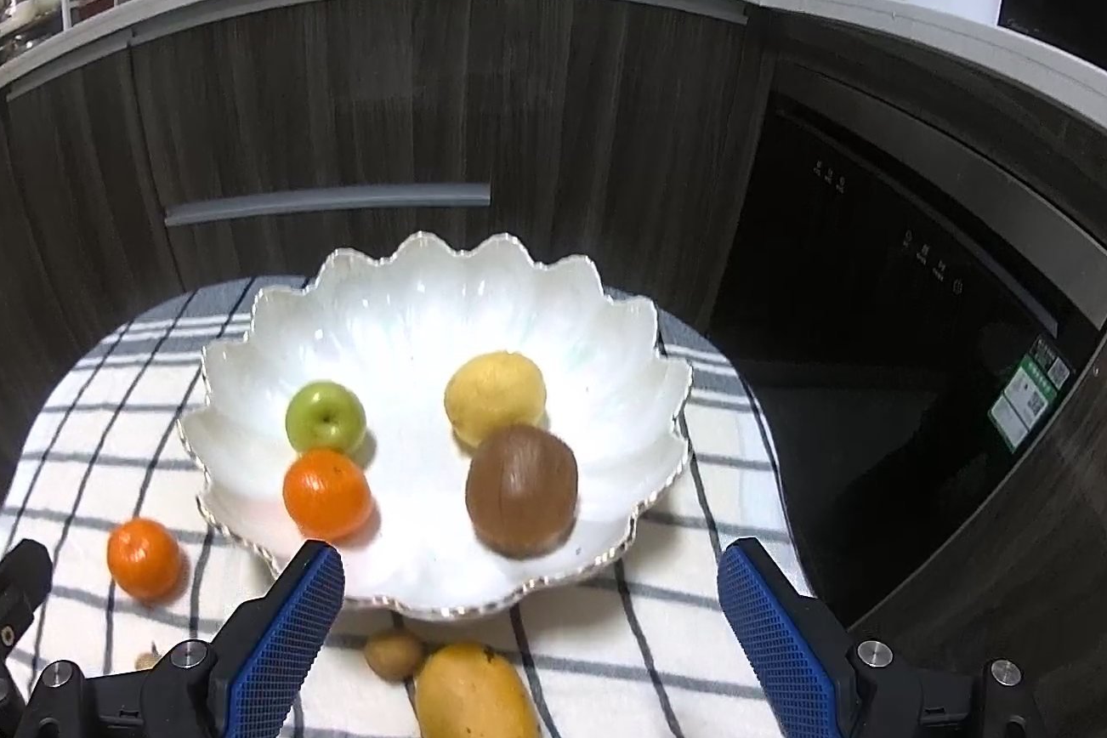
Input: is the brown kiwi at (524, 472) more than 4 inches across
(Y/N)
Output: N
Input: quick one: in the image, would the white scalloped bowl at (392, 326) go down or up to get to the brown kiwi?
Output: down
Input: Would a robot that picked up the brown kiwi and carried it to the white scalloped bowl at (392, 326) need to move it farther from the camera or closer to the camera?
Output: farther
